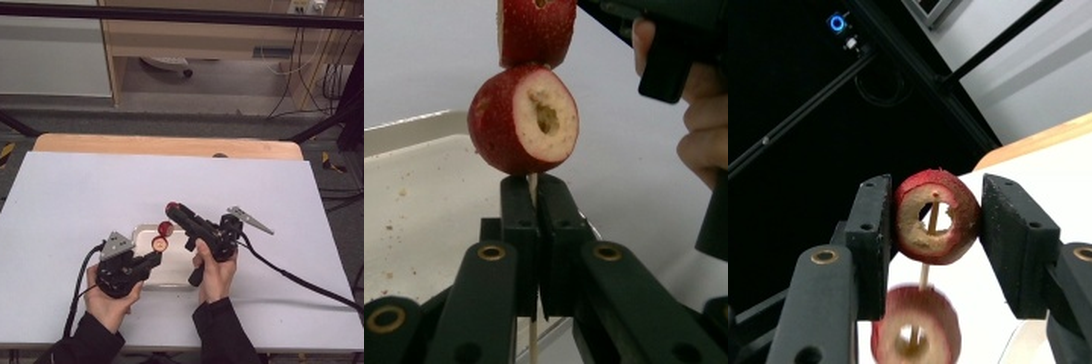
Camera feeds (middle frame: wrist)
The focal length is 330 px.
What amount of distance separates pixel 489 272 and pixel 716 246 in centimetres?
10.3

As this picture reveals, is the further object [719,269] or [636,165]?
[636,165]

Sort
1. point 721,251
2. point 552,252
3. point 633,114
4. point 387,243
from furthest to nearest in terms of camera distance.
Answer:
point 633,114, point 387,243, point 721,251, point 552,252

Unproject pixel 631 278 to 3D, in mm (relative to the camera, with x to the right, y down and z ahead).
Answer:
(16, 18, 65)

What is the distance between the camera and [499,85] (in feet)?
0.271

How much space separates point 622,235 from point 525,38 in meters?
0.180

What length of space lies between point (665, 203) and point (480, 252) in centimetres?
24.0

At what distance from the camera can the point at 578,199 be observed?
0.247 metres

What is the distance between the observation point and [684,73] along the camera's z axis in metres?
0.149

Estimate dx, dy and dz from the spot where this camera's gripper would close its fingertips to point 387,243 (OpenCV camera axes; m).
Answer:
(-0.075, 0.025, 0.047)

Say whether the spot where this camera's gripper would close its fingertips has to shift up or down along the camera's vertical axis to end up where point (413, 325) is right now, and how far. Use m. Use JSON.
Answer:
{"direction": "down", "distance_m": 0.017}

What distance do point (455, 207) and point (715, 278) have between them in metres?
0.187

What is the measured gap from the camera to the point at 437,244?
0.567 feet

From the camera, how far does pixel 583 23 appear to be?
1.623ft

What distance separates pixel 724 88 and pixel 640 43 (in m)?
0.040

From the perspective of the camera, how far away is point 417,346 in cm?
5.3

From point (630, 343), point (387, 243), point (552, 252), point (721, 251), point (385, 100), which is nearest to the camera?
point (630, 343)

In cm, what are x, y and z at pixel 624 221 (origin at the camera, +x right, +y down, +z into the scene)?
(5.5, 2.9, 25.0)

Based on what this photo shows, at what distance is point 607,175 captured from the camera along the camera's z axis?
0.916 feet

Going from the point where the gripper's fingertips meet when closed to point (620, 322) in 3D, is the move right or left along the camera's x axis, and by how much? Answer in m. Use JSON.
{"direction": "right", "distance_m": 0.020}

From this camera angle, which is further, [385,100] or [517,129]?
[385,100]

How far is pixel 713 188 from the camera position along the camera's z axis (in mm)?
150

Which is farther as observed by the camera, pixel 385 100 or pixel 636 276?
pixel 385 100

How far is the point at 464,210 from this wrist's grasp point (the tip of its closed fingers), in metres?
0.091

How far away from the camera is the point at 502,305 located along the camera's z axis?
55 mm

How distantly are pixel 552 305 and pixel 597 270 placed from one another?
0.018 m

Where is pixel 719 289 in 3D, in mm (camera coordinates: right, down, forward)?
(116, 73, 243)
